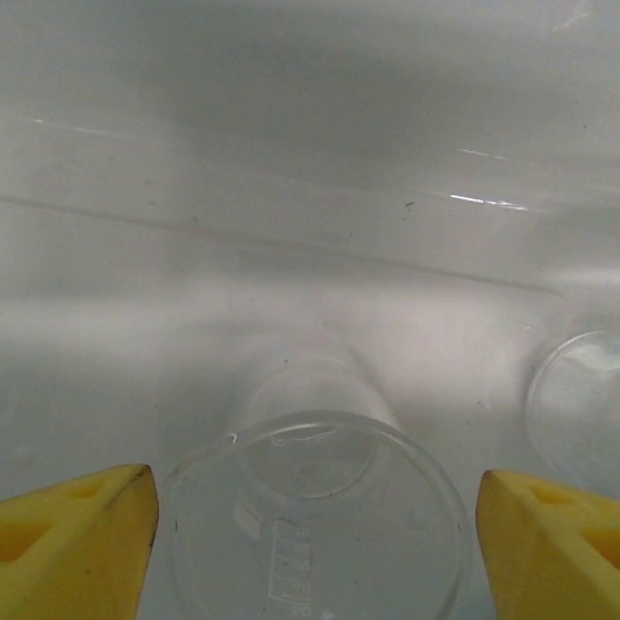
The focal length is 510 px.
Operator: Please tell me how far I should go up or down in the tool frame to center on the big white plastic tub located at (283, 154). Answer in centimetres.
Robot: You'd move 5 centimetres up.
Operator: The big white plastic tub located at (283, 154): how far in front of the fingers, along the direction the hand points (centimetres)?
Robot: About 7 centimetres along the axis.
